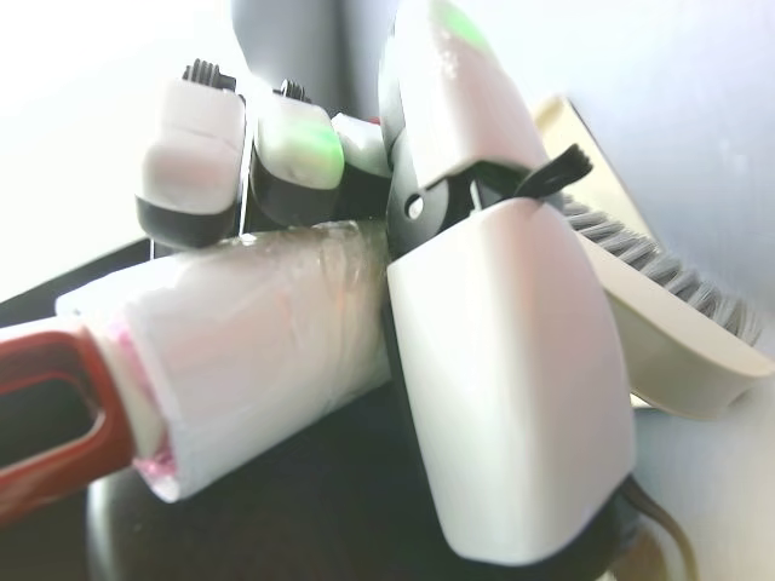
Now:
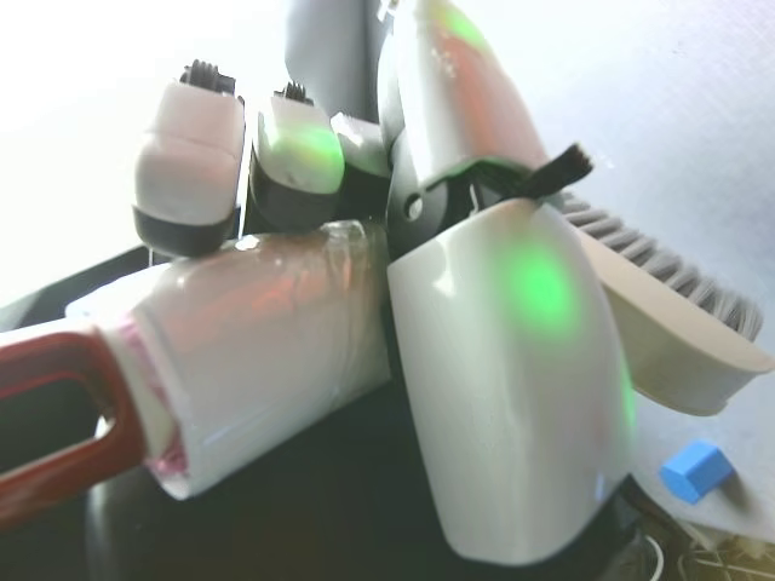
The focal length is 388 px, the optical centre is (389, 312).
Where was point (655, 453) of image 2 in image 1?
[744, 553]
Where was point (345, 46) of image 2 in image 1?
[317, 23]
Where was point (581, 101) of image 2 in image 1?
[693, 76]
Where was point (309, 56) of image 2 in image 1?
[269, 35]
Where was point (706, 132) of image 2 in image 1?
out of view
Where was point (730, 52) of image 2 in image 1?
out of view
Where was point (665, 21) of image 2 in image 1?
out of view
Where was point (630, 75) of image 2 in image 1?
out of view
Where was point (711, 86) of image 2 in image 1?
out of view
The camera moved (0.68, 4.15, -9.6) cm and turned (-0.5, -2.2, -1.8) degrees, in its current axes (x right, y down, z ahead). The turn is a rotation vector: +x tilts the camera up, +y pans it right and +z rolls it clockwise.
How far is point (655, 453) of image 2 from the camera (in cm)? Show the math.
Match in image 1: (744, 553)
Lens distortion: too large to triangulate
Estimated depth ≈ 32.2 cm
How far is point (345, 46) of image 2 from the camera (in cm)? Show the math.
Match in image 1: (317, 23)
Lens distortion: too large to triangulate
Estimated depth ≈ 41.9 cm
